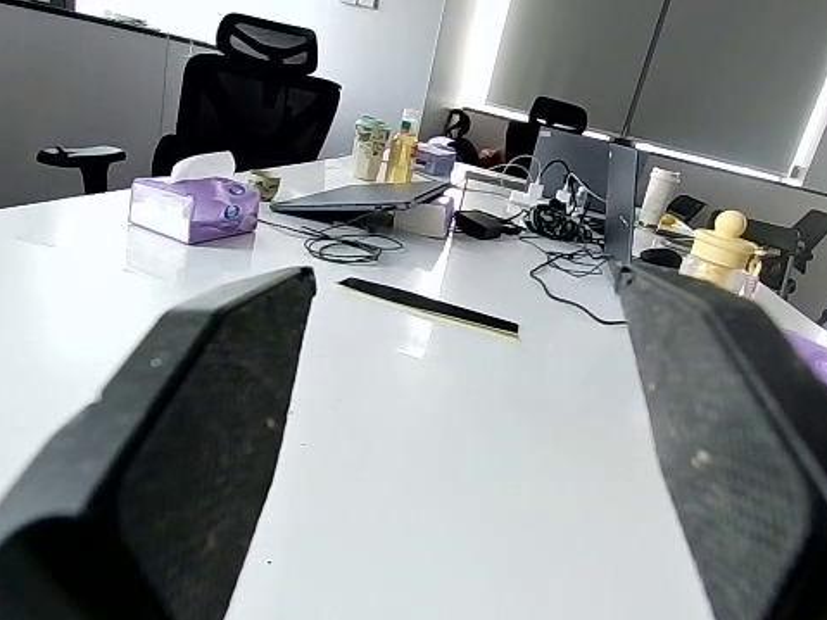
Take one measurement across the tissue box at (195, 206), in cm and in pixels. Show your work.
Actual span ≈ 7.8 cm
Opposite edges: (195, 180), (195, 242)
Span in the image = 242 - 180 = 62 px
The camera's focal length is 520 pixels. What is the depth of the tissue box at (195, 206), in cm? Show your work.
Depth = focal length × actual span / span in the image = 520 × 7.8 / 62 = 65.4 cm
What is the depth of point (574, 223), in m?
1.101
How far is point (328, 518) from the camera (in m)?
0.293
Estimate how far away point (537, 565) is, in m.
0.296
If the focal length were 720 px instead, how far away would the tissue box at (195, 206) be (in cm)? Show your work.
Depth = focal length × actual span / span in the image = 720 × 7.8 / 62 = 90.6 cm
